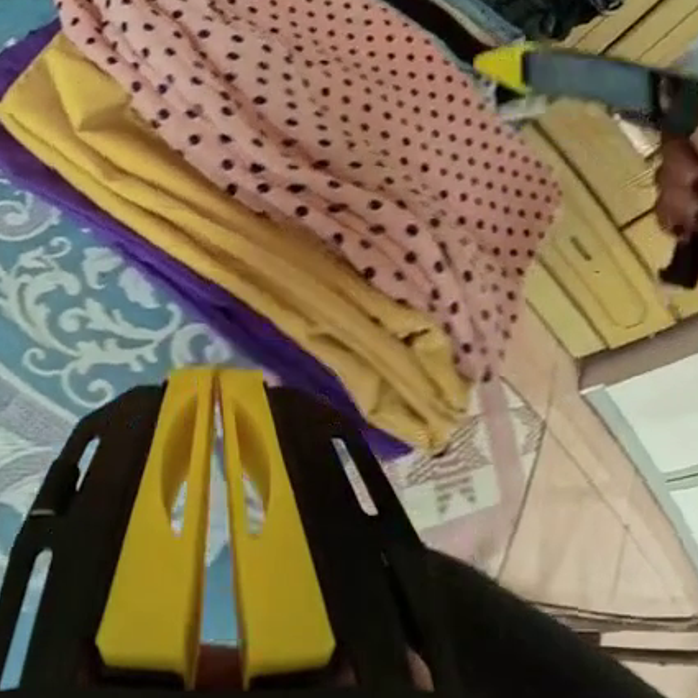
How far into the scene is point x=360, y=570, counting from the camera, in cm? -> about 7.4 cm
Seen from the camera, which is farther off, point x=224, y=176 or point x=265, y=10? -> point x=265, y=10
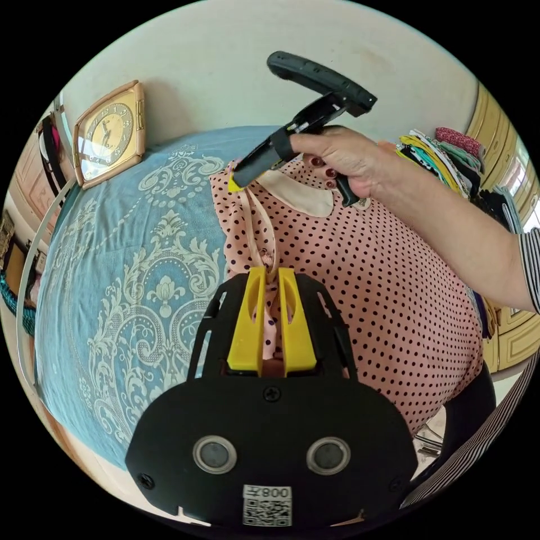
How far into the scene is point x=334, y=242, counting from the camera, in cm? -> about 29.3 cm
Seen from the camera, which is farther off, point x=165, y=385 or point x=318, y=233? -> point x=318, y=233
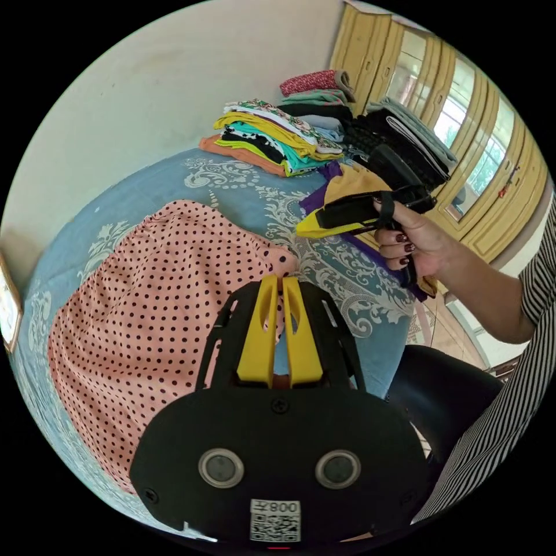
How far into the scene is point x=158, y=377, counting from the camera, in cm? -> about 17.4 cm
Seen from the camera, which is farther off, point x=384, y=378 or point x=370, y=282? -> point x=370, y=282
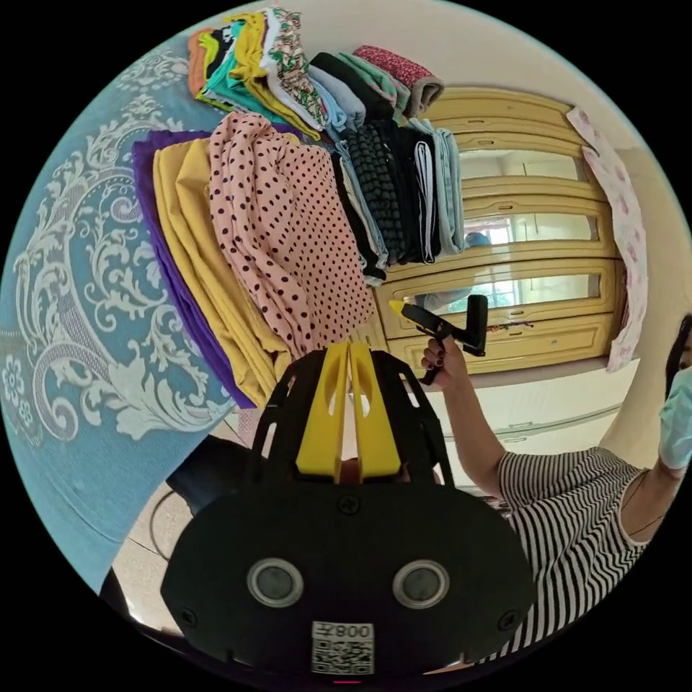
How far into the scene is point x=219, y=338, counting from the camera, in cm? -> about 20.4 cm
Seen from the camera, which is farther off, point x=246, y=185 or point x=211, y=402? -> point x=211, y=402
